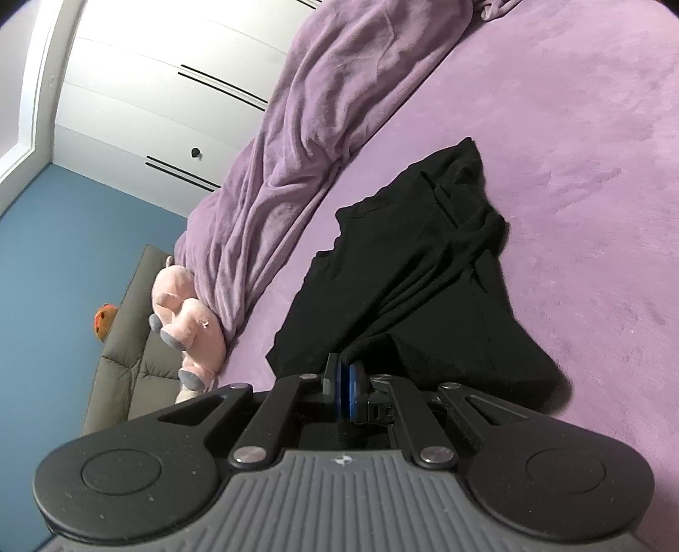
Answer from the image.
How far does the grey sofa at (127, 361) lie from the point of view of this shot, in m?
I'd say 1.338 meters.

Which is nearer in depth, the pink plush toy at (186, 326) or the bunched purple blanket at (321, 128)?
I'd say the bunched purple blanket.

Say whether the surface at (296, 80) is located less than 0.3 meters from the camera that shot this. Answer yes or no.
No.

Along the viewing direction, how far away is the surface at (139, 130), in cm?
Approximately 180.1 centimeters.

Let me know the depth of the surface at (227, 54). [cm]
Looks like 152.9 centimeters.

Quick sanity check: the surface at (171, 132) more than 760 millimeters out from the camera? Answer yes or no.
Yes.

